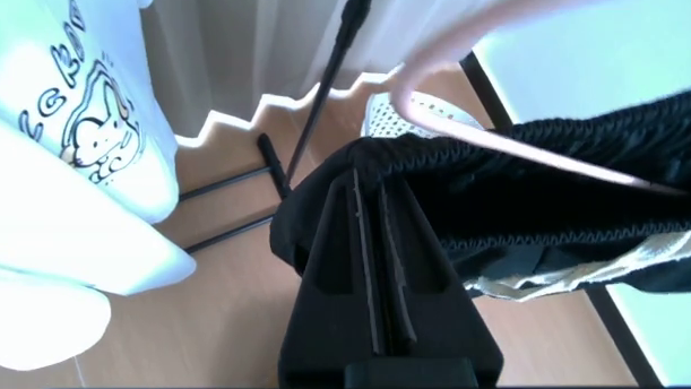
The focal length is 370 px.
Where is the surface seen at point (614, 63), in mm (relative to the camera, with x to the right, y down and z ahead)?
(835, -405, 1153)

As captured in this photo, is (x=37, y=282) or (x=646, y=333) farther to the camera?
(x=646, y=333)

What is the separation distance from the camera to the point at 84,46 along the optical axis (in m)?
0.388

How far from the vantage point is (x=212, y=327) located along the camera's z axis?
1114 mm

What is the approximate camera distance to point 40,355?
33.1 centimetres

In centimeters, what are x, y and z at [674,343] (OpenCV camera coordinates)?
(113.3, 51.4, 127.8)

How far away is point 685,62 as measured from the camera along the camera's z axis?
100.4 cm

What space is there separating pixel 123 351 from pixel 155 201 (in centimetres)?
59.5

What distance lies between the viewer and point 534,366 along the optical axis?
1349 millimetres

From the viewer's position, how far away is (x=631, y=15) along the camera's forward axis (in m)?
1.076

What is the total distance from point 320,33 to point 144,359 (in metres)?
1.051

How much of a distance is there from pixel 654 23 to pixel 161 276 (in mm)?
1388

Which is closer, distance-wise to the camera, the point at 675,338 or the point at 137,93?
the point at 137,93

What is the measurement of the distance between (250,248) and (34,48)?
3.188 feet

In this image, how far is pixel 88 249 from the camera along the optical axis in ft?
1.210

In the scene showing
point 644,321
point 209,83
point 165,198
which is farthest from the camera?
point 644,321

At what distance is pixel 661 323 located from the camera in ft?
4.253

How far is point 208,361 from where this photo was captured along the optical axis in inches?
42.49

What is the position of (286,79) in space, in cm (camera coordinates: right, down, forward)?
(-18.8, -36.5, 117.0)

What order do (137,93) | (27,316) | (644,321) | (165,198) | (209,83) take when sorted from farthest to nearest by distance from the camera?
(644,321) → (209,83) → (165,198) → (137,93) → (27,316)

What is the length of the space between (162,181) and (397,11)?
0.810m

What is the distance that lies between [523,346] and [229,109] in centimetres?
135.2

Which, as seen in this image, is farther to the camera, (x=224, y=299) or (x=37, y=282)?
(x=224, y=299)
